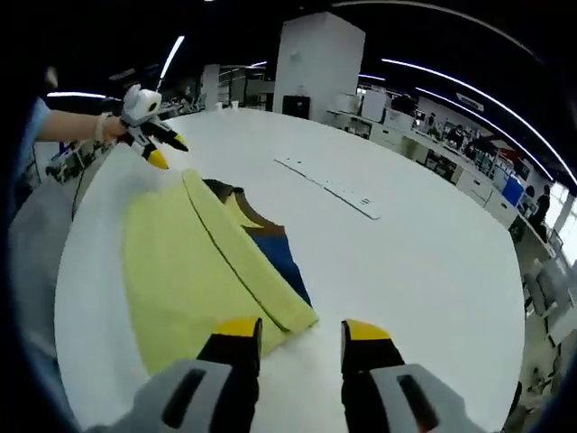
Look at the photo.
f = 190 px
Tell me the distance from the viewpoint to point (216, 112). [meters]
1.23 meters

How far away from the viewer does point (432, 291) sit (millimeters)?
203 millimeters

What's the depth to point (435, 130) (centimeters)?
339 centimeters

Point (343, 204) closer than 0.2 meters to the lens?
no

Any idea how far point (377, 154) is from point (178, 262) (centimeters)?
72 centimeters

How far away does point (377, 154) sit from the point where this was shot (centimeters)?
65 centimeters

